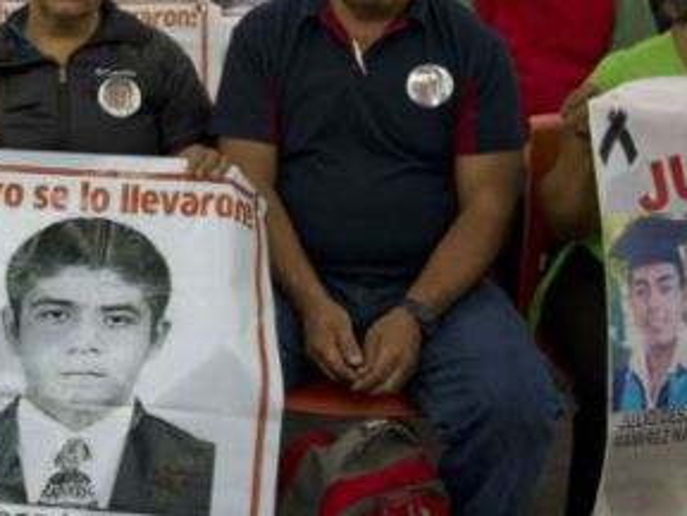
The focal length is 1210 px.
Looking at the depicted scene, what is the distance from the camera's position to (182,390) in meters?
2.19

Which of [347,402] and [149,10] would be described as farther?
[149,10]

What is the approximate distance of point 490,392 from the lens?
7.79ft

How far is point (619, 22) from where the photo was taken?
12.1 feet

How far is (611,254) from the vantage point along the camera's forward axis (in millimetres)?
2429

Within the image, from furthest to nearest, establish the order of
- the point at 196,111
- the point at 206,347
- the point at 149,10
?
the point at 149,10 > the point at 196,111 > the point at 206,347

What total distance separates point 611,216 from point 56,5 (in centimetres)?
122

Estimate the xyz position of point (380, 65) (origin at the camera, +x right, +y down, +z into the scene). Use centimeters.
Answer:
(8, -40, 259)

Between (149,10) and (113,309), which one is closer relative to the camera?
(113,309)

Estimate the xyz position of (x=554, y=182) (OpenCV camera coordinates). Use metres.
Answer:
(0.42, -0.16, 2.59)

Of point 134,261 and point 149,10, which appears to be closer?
point 134,261

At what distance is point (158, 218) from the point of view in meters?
2.33

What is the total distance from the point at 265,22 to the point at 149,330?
0.77 metres

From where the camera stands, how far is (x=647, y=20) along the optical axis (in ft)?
12.2

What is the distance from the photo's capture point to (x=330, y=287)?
2589 millimetres

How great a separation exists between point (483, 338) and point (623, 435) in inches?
11.9

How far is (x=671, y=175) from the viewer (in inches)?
96.4

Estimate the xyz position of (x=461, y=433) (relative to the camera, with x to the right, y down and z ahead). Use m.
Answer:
(0.22, 0.33, 2.40)

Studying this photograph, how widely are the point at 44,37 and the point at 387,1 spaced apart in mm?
755

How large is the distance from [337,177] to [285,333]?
13.5 inches

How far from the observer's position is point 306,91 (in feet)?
8.42

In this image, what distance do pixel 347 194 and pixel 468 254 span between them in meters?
0.27

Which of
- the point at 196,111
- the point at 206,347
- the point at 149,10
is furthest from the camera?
the point at 149,10
